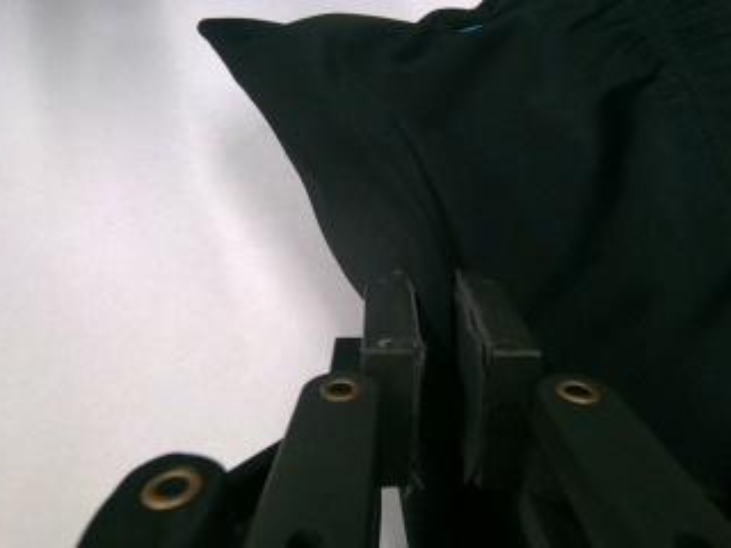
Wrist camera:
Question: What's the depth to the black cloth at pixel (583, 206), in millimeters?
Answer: 121

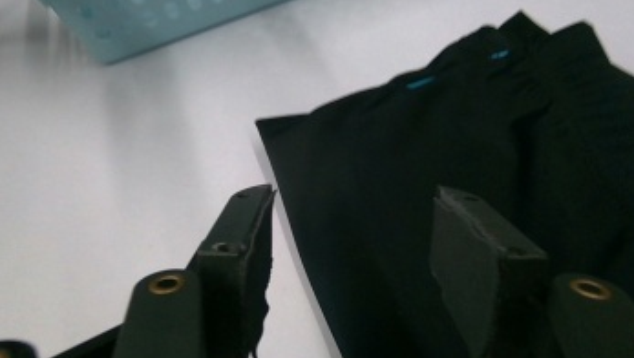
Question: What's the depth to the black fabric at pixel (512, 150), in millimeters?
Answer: 164

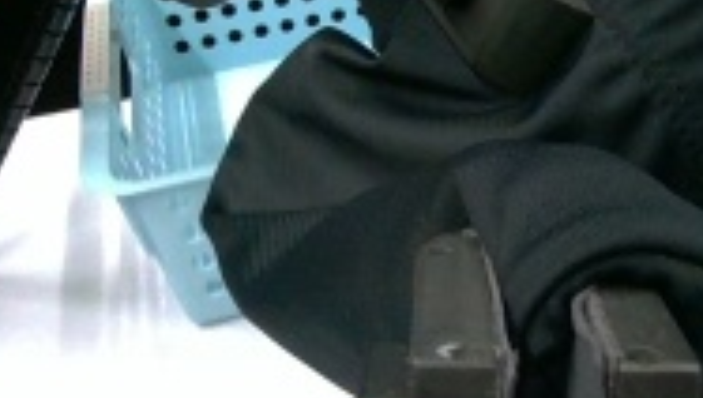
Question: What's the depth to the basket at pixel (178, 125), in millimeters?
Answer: 448

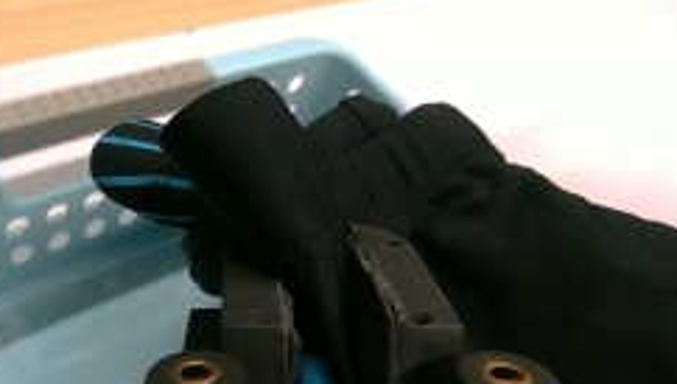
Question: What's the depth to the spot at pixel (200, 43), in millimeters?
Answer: 374

